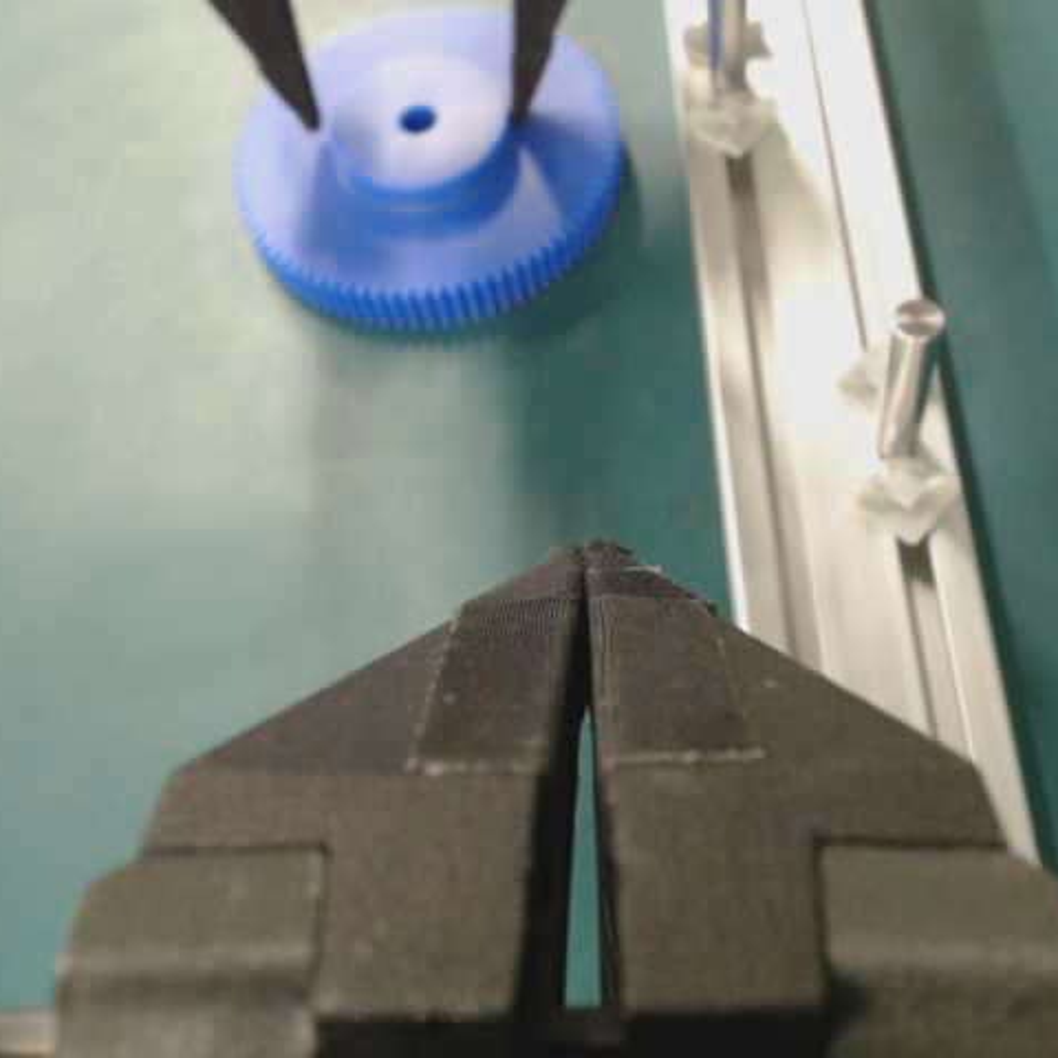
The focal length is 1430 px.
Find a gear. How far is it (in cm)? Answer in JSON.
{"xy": [422, 214], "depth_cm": 41.2}
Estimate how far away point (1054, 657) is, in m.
0.35
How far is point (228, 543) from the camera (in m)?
0.39
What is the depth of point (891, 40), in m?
0.45
